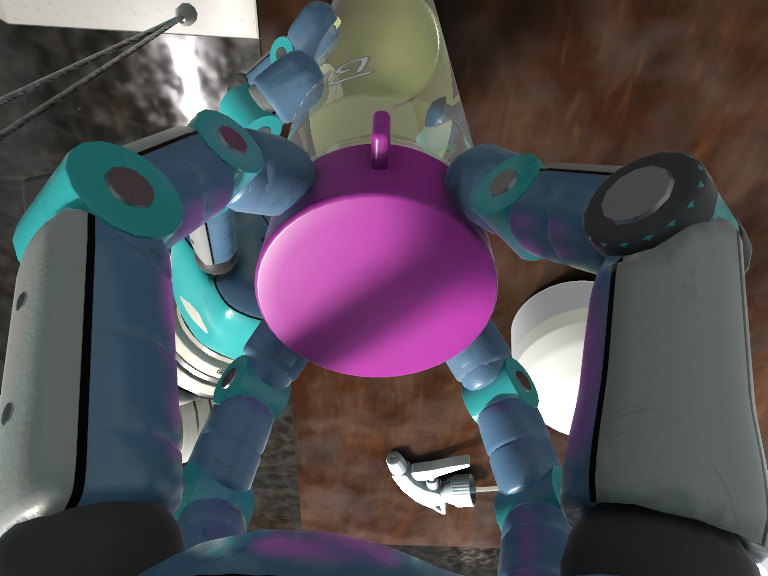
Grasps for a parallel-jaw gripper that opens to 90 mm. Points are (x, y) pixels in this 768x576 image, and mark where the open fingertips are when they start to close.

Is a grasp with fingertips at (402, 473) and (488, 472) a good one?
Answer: No

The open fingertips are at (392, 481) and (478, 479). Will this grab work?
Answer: Yes

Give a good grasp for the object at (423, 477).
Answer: [[390, 475], [476, 471]]

